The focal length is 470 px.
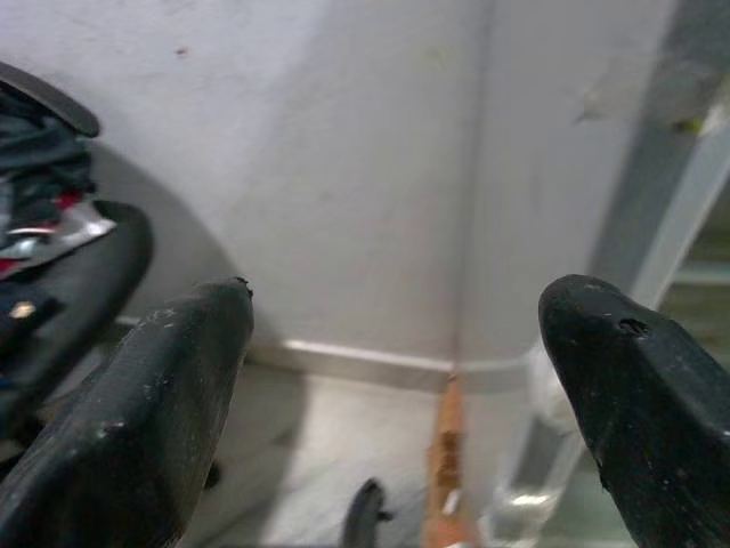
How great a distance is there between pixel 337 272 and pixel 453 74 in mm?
388

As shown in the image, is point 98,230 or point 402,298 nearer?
point 98,230

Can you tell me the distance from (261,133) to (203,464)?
0.67m

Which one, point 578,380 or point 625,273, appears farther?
point 625,273

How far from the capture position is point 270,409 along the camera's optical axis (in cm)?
95.0

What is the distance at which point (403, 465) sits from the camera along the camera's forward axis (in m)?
0.86

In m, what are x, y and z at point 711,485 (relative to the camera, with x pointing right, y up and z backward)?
(0.042, -0.026, -0.057)

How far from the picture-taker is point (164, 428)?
6.1 centimetres

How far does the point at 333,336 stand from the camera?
3.041ft

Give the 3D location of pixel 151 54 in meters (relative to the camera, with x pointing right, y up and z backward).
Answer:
(-0.303, 0.305, -0.641)

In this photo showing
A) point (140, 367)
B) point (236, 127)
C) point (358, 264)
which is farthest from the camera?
point (358, 264)

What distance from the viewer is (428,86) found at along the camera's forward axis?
59.0 cm

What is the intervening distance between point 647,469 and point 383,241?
71.6cm

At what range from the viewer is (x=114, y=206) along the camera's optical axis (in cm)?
68.2

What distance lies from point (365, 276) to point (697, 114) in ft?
2.31

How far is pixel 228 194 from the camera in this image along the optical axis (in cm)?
77.7

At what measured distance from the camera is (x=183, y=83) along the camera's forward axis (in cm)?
66.1

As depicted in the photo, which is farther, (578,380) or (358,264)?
(358,264)

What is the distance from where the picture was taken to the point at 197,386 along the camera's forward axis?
7.1 centimetres

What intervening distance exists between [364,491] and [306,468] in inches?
4.64

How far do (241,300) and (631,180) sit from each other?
121mm

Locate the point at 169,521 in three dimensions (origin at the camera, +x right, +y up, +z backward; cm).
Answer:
(-2.8, -3.5, -6.5)

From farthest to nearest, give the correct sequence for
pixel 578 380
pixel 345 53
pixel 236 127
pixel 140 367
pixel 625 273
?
pixel 236 127 → pixel 345 53 → pixel 625 273 → pixel 578 380 → pixel 140 367
